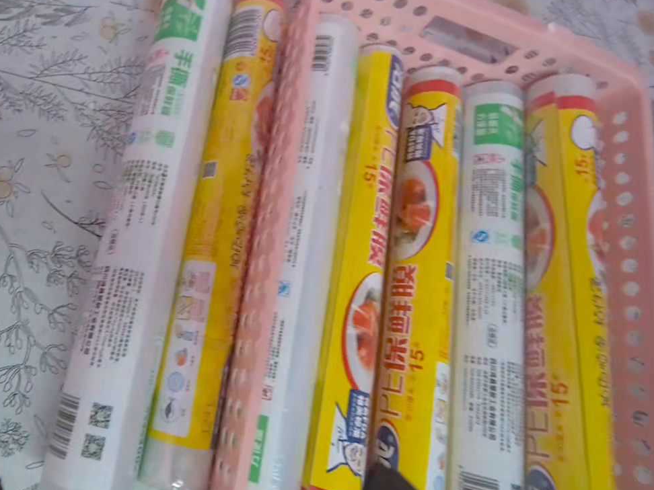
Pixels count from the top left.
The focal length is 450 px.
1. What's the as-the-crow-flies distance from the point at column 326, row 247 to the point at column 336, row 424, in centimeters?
My estimate is 9.4 cm.
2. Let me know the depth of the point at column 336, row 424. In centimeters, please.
The camera is 26.9 cm from the point at column 336, row 424.
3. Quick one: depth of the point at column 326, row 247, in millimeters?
Depth: 285 mm.
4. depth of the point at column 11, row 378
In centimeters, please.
Close to 21.8 cm.
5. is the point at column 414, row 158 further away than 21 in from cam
no
